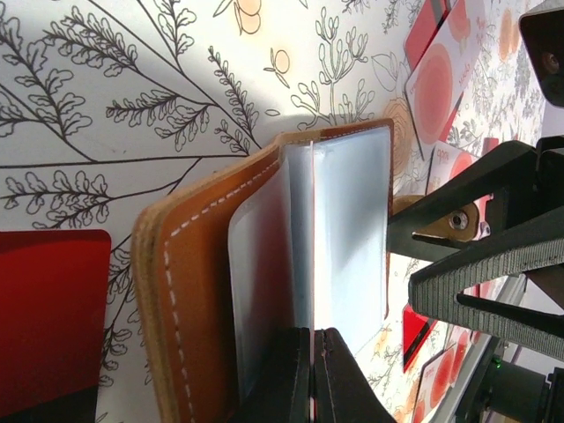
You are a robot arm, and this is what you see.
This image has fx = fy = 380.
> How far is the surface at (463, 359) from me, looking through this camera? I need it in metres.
Around 0.393 m.
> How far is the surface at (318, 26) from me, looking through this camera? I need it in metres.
Around 0.127 m.
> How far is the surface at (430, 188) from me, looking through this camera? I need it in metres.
Around 0.229 m.
